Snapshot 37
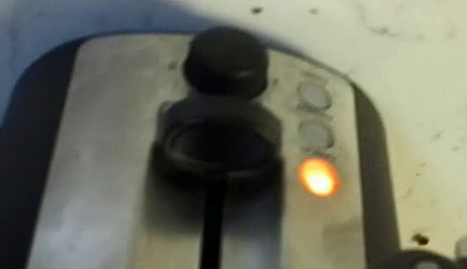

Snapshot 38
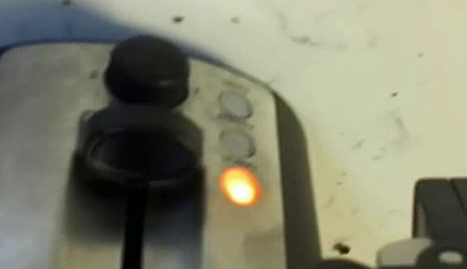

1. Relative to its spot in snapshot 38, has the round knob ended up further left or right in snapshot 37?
right
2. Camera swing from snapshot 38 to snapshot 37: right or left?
left
